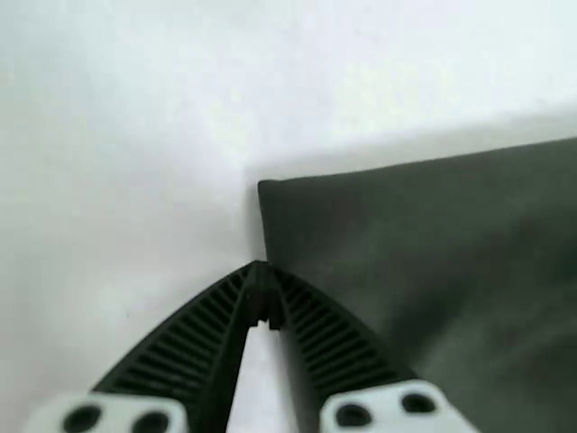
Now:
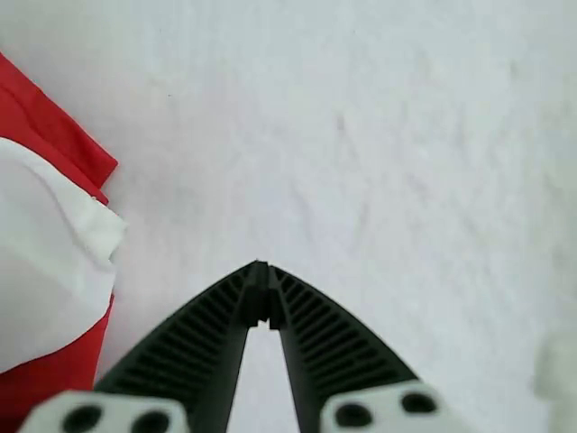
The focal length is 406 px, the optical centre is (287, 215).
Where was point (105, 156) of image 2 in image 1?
out of view
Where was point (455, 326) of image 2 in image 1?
out of view
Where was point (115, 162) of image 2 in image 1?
out of view
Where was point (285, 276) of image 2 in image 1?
on the gripper
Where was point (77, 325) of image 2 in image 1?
out of view
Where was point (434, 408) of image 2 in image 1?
on the gripper
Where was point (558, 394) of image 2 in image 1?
out of view
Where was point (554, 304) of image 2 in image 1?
out of view
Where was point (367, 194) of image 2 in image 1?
out of view
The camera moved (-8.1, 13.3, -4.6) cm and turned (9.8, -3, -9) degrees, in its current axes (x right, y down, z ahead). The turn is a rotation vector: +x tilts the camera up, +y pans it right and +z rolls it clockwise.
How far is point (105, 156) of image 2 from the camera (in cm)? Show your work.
Match in image 1: out of view, so can't triangulate
Depth by eye ≈ 18.7 cm
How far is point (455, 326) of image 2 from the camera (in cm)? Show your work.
Match in image 1: out of view, so can't triangulate
Depth by eye ≈ 18.5 cm
